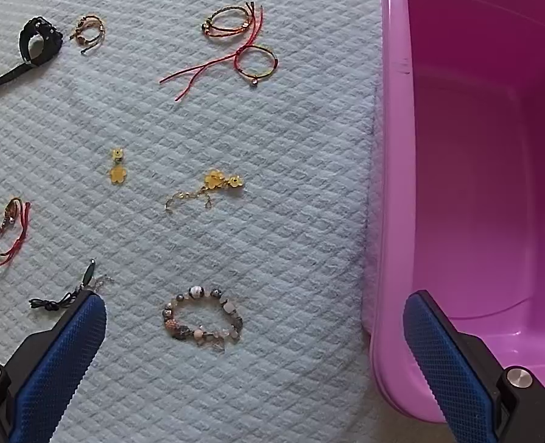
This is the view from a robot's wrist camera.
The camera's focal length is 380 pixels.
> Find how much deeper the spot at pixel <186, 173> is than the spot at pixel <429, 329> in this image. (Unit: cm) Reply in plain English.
The spot at pixel <186, 173> sits 27.5 centimetres further back.
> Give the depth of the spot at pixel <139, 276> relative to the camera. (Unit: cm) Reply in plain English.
It's about 35.7 centimetres away.
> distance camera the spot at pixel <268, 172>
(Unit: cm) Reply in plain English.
It's 37.4 centimetres away.
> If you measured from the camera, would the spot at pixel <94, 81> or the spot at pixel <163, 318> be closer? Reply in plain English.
It's the spot at pixel <163, 318>.
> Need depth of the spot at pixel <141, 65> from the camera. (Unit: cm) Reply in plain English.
Maybe 40.3 centimetres.
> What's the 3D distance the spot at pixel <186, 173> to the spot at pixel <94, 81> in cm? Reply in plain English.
About 18.2 centimetres, straight-line.
